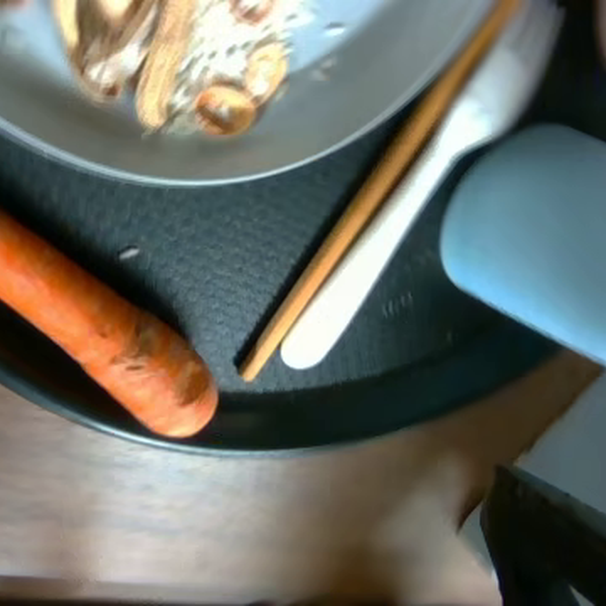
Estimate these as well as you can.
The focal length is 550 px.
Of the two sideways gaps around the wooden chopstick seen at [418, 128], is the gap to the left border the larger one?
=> yes
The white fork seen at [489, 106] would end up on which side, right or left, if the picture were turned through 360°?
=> right
